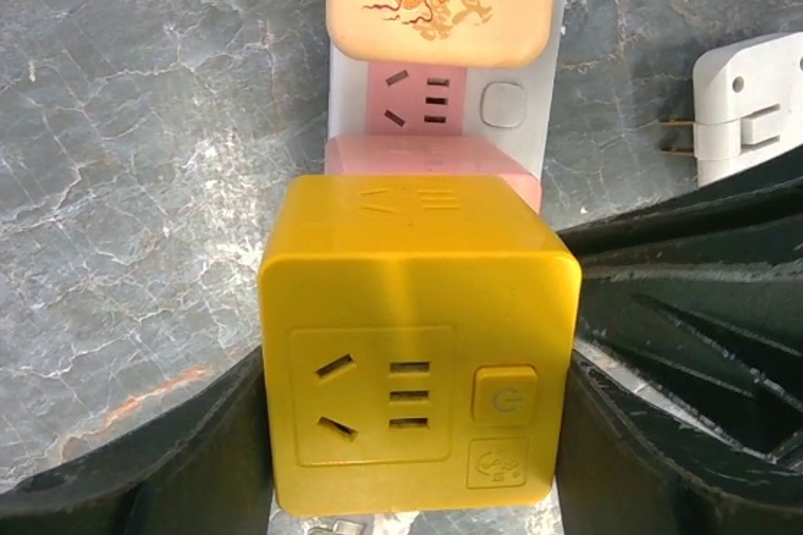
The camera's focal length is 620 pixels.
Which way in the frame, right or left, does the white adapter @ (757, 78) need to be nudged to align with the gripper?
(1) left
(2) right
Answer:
1
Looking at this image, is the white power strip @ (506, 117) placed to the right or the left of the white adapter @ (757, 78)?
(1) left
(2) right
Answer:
1
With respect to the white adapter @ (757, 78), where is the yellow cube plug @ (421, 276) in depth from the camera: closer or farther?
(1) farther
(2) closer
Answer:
2
